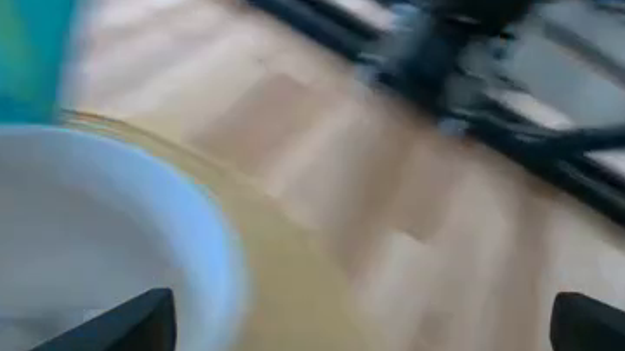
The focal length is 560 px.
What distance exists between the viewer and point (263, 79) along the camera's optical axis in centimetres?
52.3

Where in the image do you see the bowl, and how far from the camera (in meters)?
[25, 254], 0.264 meters

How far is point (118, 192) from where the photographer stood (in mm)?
275

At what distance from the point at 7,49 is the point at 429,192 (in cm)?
33.3

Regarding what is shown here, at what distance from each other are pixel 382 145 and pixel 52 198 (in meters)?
0.31

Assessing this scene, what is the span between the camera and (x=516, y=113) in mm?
617

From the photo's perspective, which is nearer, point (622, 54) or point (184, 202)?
point (184, 202)

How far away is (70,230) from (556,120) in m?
0.53

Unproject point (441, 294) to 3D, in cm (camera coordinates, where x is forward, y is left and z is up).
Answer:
(39.8, -9.3, -8.6)

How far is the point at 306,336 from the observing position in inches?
12.74

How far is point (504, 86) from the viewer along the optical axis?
0.61 metres

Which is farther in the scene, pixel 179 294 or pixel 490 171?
pixel 490 171

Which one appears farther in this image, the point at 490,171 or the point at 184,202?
the point at 490,171

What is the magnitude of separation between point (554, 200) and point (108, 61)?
439mm

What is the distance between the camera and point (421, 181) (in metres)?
0.50

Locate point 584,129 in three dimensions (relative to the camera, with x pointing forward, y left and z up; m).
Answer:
(0.567, -0.275, 0.046)

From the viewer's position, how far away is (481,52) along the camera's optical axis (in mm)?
564

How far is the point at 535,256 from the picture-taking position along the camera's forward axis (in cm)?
47.9
